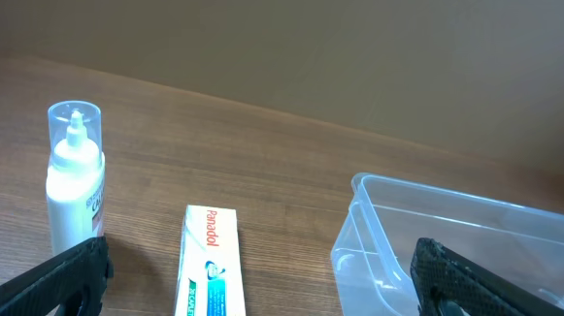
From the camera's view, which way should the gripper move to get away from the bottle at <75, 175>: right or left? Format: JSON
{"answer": "right"}
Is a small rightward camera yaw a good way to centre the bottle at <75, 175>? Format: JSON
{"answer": "no"}
